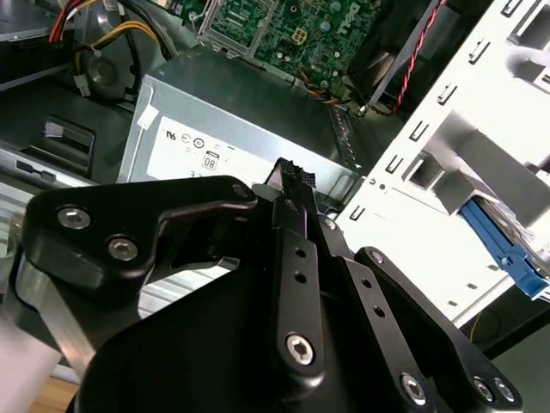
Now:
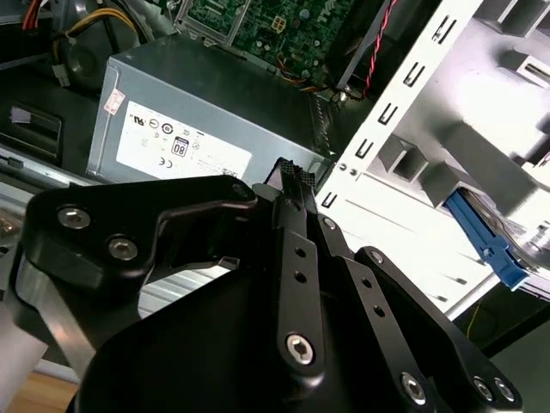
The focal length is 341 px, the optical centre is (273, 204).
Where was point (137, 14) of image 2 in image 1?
[159, 25]
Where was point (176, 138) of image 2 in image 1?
[207, 153]
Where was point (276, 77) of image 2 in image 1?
[294, 87]
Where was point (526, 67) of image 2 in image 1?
[543, 78]
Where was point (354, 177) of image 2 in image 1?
[383, 191]
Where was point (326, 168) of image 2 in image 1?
[353, 181]
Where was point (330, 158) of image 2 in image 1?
[358, 172]
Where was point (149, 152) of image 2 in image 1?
[179, 166]
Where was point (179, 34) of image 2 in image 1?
[202, 46]
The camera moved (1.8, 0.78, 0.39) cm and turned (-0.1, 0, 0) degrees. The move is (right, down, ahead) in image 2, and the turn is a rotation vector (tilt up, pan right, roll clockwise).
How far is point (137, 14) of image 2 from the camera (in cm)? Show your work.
Same point in image 1: (159, 25)
Lens distortion: small
Corrected for the turn = (159, 25) rotated by (0.1, 0, 0) degrees = (159, 24)
Shift in x = 159 - 137 = 22 px
Pixels from centre = 159 - 273 = -114 px
Depth = (focal length × move right - pixels from centre × move ahead) / shift = (341 × 1.8 - (-114) × 0.39) / 22 = (613.8 - (-44.46)) / 22 = 658.26 / 22 = 29.9 cm
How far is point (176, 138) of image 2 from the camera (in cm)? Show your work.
Same point in image 1: (207, 153)
Lens distortion: small
Corrected for the turn = (207, 153) rotated by (0.1, 0, 0) degrees = (207, 152)
Shift in x = 207 - 176 = 31 px
Pixels from centre = 207 - 273 = -66 px
Depth = (focal length × move right - pixels from centre × move ahead) / shift = (341 × 1.8 - (-66) × 0.39) / 31 = (613.8 - (-25.74)) / 31 = 639.54 / 31 = 20.6 cm
